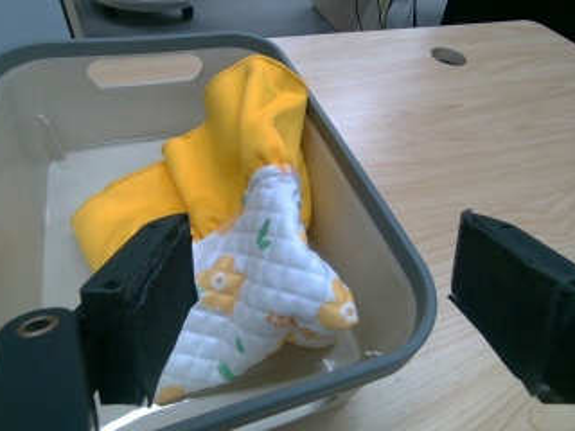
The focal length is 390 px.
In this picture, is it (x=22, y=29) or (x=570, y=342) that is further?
(x=22, y=29)

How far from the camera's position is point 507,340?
80 mm

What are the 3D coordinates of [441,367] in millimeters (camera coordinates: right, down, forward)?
(94, 93, 237)

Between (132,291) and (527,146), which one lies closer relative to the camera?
(132,291)

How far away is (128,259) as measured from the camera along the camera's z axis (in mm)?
76

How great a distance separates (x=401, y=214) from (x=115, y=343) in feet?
0.915

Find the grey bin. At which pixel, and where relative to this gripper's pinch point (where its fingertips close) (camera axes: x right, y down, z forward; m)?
(406,297), offset (0.047, 0.030, 0.068)

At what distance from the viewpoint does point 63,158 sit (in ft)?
1.007

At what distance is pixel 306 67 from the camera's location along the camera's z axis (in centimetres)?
45.7

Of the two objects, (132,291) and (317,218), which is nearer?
(132,291)

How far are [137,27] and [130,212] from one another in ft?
4.832

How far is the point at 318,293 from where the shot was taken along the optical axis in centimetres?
17.3

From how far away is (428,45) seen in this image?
21.04 inches

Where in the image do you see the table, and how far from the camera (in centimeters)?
(534, 135), 41.8 centimeters

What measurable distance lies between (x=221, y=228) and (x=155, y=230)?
135 millimetres

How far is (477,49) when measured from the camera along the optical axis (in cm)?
54.4

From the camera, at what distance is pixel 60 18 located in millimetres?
1174

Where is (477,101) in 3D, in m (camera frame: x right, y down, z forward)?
(0.219, -0.132, 0.451)

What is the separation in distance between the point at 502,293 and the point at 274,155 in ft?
0.446
